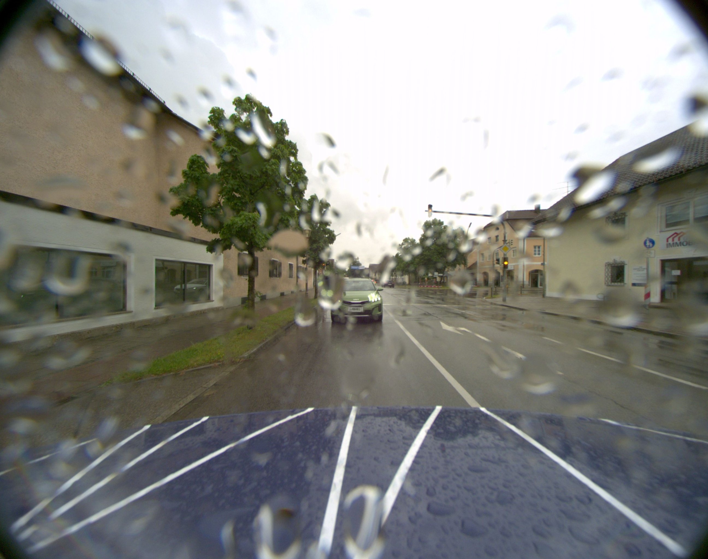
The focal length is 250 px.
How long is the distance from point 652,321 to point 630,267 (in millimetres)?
6057

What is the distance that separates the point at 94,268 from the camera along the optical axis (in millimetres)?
8720

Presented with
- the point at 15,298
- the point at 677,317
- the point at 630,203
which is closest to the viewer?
the point at 15,298

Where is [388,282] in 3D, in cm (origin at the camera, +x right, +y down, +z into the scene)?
(562, 12, 4227)

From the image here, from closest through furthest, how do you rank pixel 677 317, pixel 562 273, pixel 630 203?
pixel 677 317 → pixel 630 203 → pixel 562 273

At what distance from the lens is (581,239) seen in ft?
54.8

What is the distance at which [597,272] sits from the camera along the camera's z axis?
1557 centimetres

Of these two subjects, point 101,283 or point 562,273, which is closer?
point 101,283

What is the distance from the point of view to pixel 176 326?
8.19 m

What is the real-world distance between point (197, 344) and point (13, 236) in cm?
377

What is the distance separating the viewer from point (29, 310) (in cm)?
707

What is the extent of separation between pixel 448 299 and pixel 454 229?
1231 inches

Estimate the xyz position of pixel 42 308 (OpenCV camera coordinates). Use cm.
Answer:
(-926, 78, 736)

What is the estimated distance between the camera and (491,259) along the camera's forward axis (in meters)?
46.2

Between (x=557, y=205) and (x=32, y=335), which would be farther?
(x=557, y=205)

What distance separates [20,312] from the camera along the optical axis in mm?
6923

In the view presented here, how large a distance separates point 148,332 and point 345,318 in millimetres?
5798

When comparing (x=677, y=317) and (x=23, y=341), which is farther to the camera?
(x=677, y=317)

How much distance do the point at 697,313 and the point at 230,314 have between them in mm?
19046

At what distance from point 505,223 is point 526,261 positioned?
26.5 feet

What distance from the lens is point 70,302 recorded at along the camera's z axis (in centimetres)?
810

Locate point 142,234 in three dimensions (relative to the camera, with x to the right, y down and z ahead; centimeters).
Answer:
(-622, -141, 727)

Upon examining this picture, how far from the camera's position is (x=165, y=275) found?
36.6 feet
